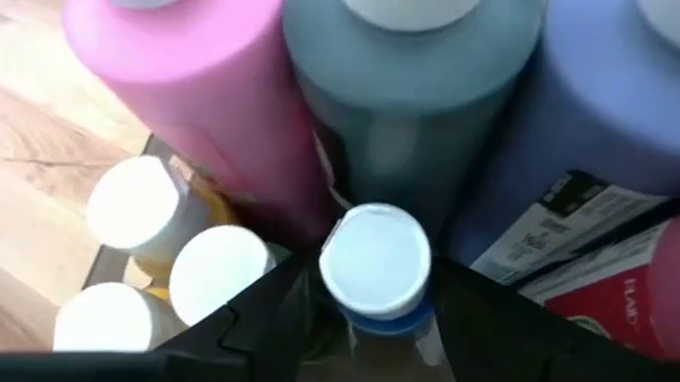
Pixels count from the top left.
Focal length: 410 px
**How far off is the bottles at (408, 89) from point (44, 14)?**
32.0 centimeters.

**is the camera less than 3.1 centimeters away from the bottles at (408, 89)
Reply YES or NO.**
NO.

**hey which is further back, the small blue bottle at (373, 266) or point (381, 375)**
Point (381, 375).

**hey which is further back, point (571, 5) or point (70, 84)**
Point (70, 84).

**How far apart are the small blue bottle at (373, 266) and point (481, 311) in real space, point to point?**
2.4 centimeters.

